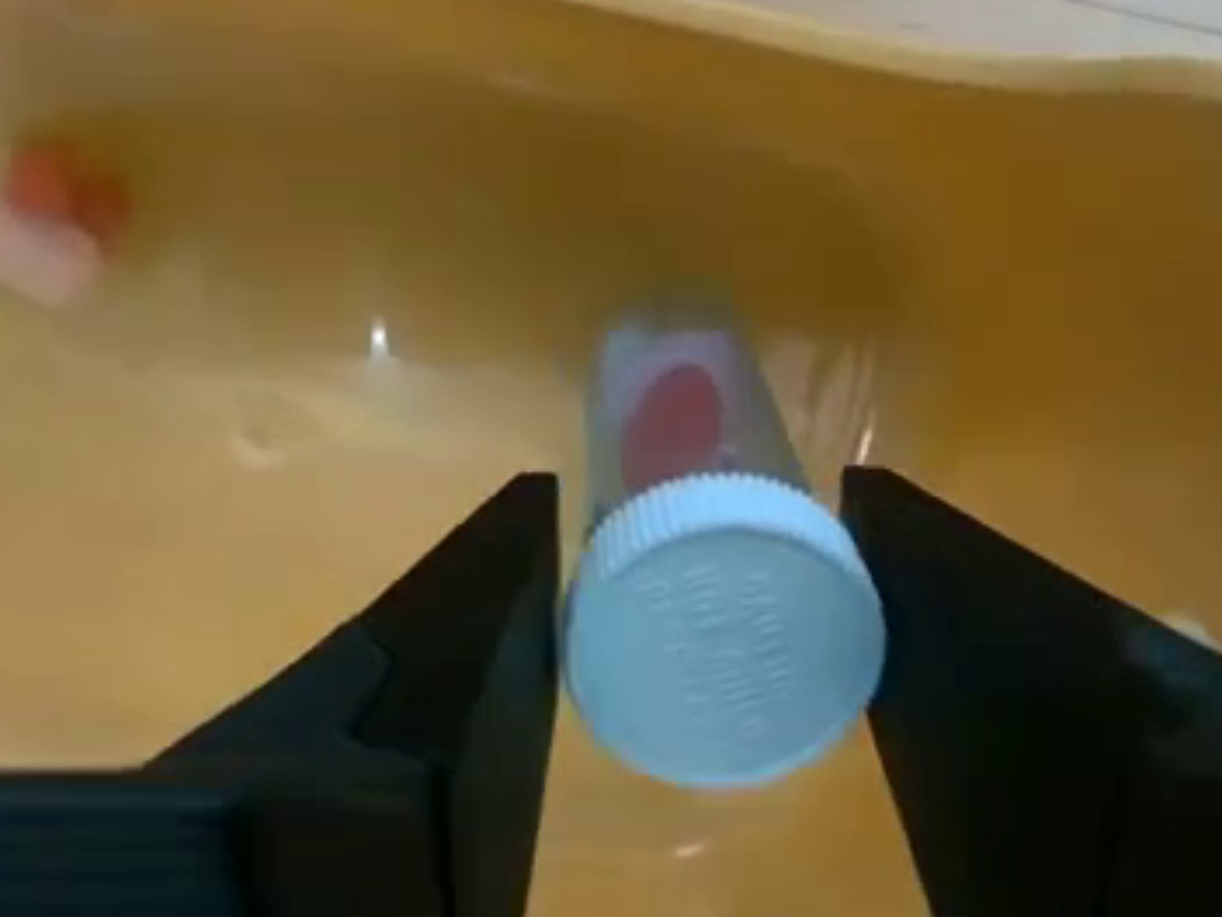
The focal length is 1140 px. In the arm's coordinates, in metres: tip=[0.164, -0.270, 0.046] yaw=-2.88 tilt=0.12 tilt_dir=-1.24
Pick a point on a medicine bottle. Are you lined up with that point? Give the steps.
Medicine bottle: pixel (706, 585)
Where the gripper would land: (726, 533)
Gap right in the picture ≈ -0.004 m
Gap up in the picture ≈ 0.004 m
Picture right, in the arm's axes = (cos(yaw), sin(yaw)) = (cos(-2.88), sin(-2.88)) = (-0.966, -0.259)
Picture up, in the arm's axes = (-sin(yaw), cos(yaw)) = (0.259, -0.966)
Move = gap right · picture right + gap up · picture up = -0.004 · (-0.966, -0.259) + 0.004 · (0.259, -0.966) = (0.005, -0.003) m
New position = tip + move = (0.164, -0.270) + (0.005, -0.003) = (0.169, -0.273) m
Length of the move = √(0.005² + (-0.003)²) = 0.006 m
Lined up (within 0.02 m)? 0.006 < 0.02, so yes
